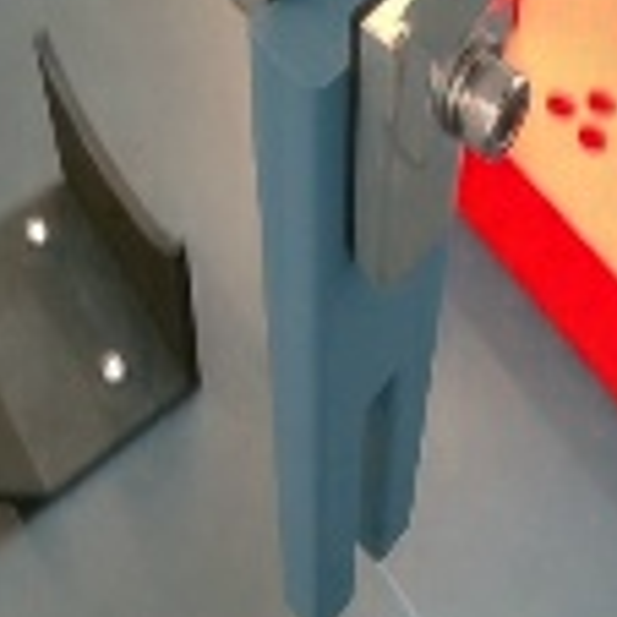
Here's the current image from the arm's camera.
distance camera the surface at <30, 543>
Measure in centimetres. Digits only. 35.0
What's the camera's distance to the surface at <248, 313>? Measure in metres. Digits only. 0.408
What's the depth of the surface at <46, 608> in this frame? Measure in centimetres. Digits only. 33.7
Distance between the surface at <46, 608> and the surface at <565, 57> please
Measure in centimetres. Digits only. 30.8
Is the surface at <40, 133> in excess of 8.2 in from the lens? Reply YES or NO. YES
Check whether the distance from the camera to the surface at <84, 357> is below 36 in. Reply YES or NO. YES
